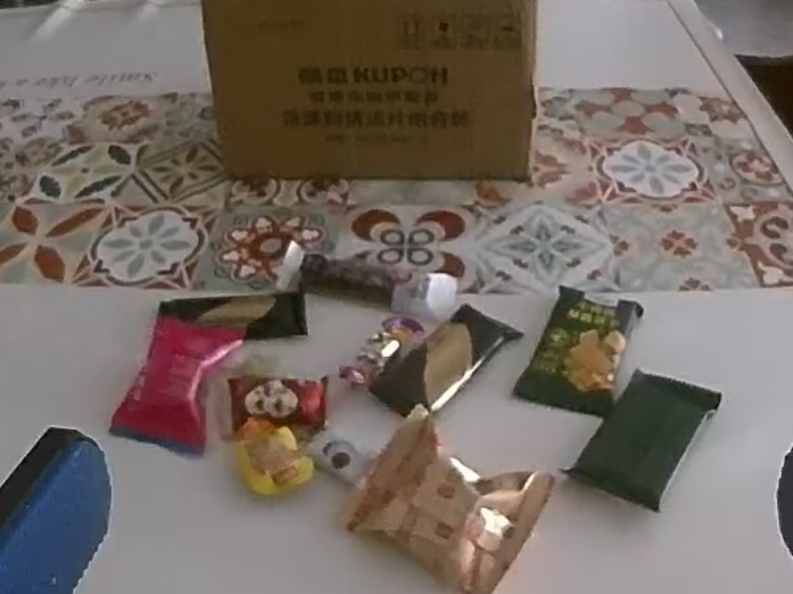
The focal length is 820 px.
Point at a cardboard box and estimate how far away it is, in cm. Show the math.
Position in the image: (362, 53)
Edge pixels: (207, 54), (535, 54)
Apparent span = 535 − 207 = 328 px
Physical span ≈ 22.2 cm
Distance = focal length × physical span ÷ apparent span = 820 × 22.2 ÷ 328 = 55.5 cm
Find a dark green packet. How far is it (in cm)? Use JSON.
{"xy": [657, 418], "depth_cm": 38.8}
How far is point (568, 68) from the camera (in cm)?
76.2
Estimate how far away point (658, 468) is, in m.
0.36
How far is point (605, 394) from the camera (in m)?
0.41
